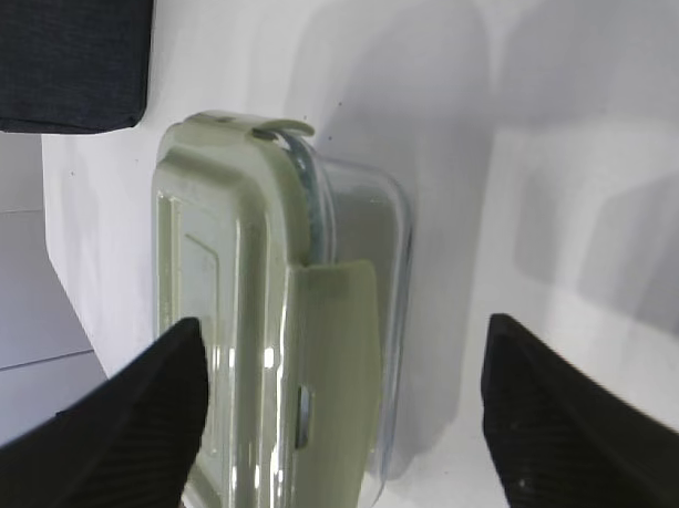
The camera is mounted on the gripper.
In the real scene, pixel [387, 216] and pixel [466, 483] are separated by 3.4 inches, point to point.
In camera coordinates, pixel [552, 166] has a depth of 5.1 inches.
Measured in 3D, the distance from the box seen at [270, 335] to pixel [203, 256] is 1.7 inches.
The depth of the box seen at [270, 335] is 5.7 inches.
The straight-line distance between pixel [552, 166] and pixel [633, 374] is 2.0 inches.
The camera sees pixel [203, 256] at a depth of 6.8 inches.
